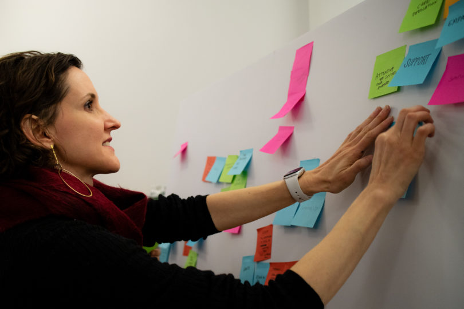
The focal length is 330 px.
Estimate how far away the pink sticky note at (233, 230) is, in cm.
109.4
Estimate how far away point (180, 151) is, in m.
1.569
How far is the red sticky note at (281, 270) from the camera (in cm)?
89.5
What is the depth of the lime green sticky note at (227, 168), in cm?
119.2
